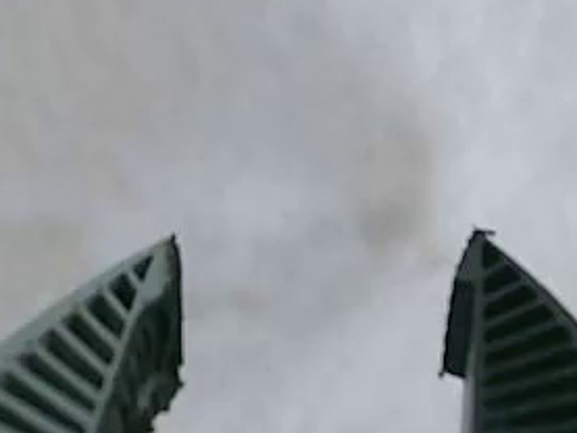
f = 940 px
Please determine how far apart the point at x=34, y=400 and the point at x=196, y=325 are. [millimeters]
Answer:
about 43 mm
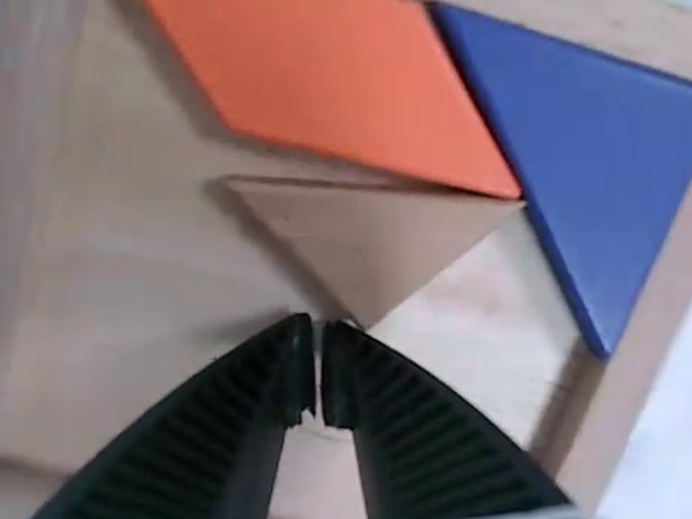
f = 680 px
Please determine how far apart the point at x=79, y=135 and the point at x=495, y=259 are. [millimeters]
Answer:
about 78 mm
